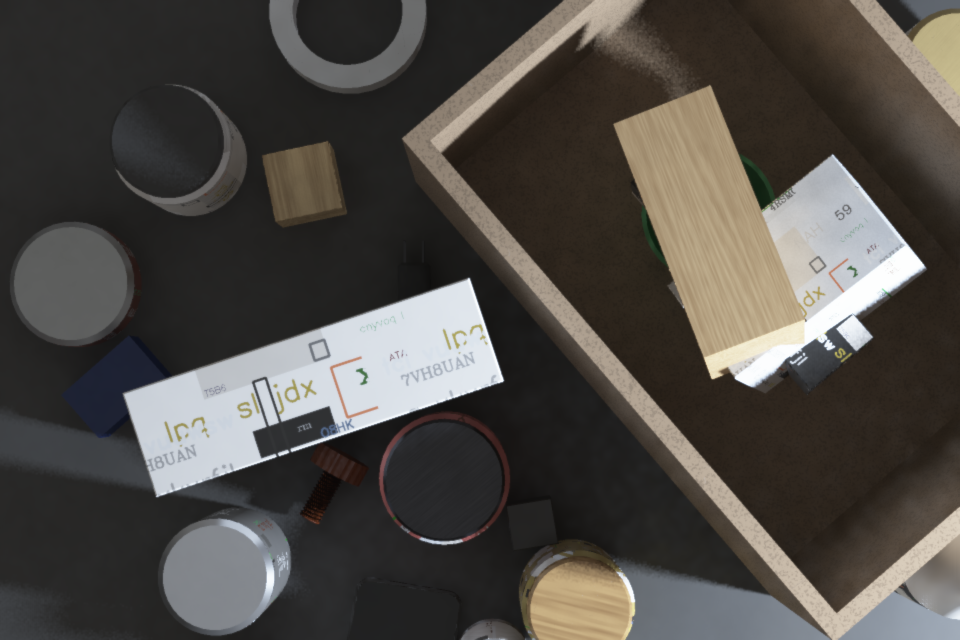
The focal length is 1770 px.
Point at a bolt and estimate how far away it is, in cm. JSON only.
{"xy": [331, 478], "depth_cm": 121.0}
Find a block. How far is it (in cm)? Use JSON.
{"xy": [110, 383], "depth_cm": 120.3}
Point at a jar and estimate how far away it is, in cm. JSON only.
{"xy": [575, 594], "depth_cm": 112.6}
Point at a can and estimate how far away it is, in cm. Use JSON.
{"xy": [75, 284], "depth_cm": 120.4}
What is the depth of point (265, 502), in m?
1.234
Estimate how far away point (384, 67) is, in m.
1.220
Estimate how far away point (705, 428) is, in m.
1.233
